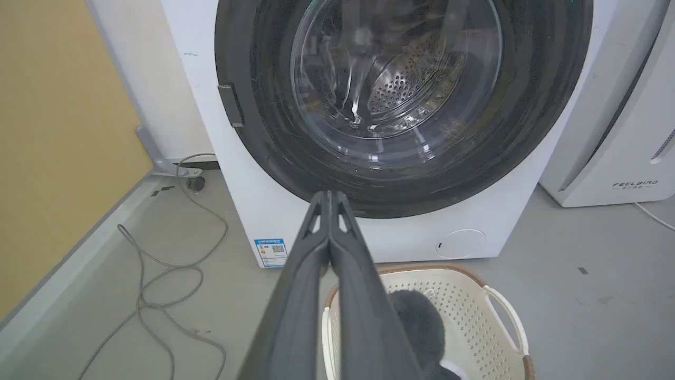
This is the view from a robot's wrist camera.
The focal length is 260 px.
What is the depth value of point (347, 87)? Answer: 16.8 inches
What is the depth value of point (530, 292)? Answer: 23.0 inches
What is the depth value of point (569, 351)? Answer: 18.8 inches
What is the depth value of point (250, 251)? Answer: 29.5 inches
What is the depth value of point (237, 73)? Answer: 13.5 inches
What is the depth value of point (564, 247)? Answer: 26.4 inches
